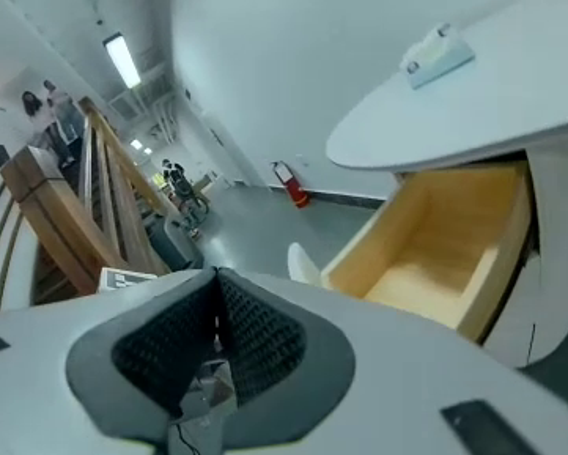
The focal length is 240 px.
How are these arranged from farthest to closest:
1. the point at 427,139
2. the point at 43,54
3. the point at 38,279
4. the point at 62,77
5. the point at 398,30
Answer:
the point at 38,279 → the point at 62,77 → the point at 43,54 → the point at 398,30 → the point at 427,139

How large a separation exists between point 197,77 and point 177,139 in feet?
8.15

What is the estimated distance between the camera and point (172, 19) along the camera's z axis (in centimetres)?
143.4

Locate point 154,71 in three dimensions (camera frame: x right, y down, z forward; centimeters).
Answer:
(-170.6, -208.0, 243.4)

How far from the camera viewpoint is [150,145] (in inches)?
157.12

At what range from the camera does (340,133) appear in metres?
0.48

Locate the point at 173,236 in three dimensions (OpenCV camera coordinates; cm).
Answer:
(-95.8, 11.9, 199.7)

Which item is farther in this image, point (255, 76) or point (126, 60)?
point (126, 60)

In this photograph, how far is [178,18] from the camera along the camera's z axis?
1344 mm

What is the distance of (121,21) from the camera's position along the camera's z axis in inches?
53.64

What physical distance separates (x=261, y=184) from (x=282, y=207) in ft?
2.95

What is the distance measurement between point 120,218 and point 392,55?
157.4 cm

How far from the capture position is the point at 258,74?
130.2 centimetres

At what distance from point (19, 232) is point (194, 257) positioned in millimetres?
1893

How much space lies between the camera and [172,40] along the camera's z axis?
69.28 inches

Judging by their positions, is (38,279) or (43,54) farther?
(38,279)

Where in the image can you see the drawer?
[444,238]

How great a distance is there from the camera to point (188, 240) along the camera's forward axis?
2266 mm
